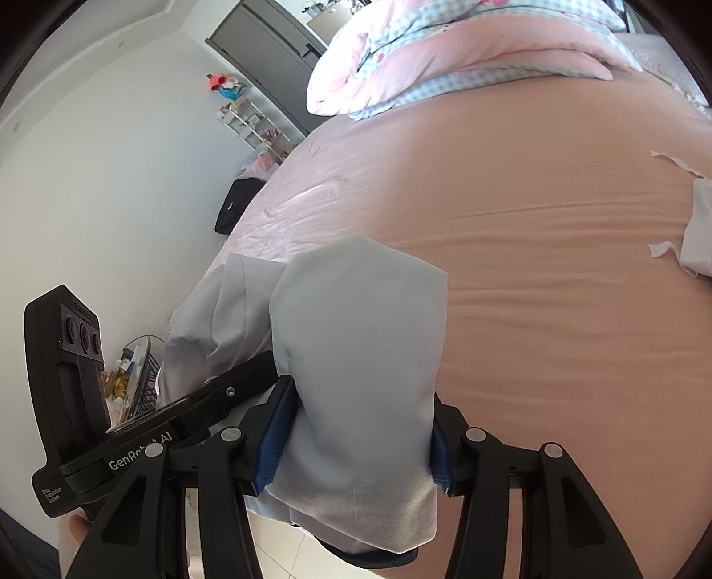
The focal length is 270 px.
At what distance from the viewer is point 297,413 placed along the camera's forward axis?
102mm

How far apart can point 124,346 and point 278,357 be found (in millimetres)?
2003

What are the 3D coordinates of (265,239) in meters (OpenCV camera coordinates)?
(-0.223, -0.168, 0.638)

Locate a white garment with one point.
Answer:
(699,232)

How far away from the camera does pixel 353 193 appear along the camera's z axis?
491 millimetres

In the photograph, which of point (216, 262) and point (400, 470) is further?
point (216, 262)

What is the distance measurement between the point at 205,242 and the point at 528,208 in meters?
2.167

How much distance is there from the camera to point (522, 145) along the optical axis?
0.285m

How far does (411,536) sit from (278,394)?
0.080 meters

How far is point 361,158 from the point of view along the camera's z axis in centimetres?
57.5

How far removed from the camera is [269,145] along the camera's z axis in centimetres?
218.2

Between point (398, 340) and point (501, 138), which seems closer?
point (398, 340)

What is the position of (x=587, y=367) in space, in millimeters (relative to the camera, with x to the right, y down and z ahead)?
(164, 42, 137)

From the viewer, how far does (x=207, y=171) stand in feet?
6.009

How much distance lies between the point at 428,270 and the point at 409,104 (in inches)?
32.24

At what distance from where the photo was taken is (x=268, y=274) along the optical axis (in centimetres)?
14.8

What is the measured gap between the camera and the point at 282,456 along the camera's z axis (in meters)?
0.095

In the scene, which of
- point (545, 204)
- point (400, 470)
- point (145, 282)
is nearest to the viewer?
point (400, 470)
